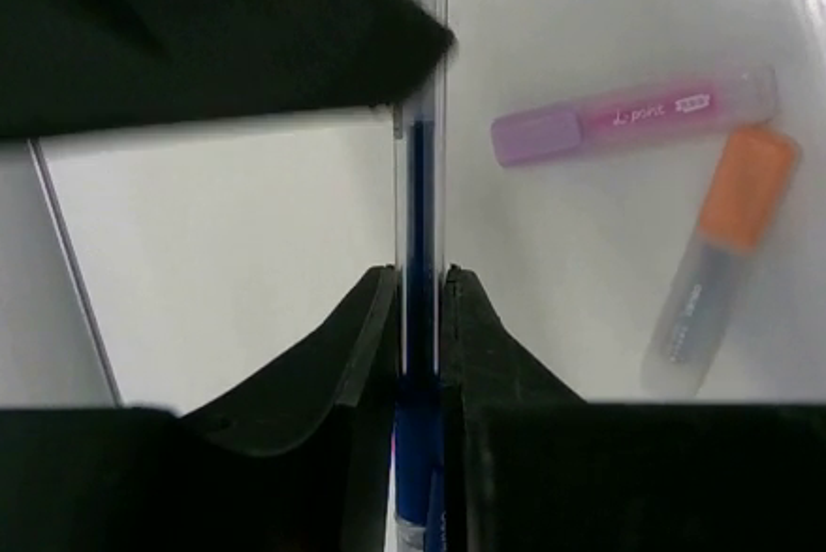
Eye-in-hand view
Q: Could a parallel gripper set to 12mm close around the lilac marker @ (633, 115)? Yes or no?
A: No.
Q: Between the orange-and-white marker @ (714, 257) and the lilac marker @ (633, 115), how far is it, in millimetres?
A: 63mm
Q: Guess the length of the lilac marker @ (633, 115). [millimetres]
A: It comes to about 116mm.
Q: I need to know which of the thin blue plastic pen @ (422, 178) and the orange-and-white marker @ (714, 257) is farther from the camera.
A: The orange-and-white marker, by depth.
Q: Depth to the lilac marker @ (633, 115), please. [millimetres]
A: Maybe 289mm.
